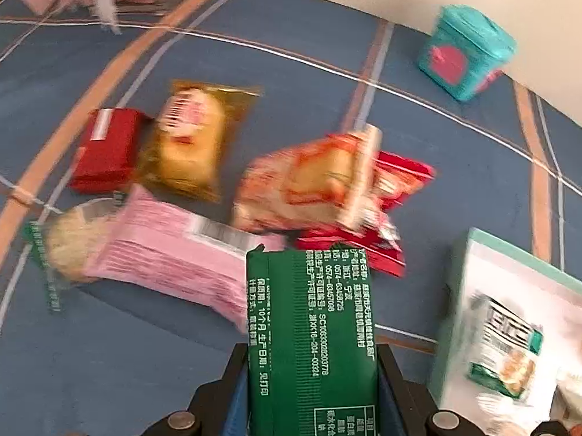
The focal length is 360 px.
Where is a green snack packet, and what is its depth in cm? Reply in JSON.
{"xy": [311, 331], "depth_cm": 10.4}
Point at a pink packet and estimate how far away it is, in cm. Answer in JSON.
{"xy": [164, 248], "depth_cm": 17.6}
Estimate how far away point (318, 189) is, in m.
0.178
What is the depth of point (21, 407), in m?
0.156
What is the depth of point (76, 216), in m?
0.191
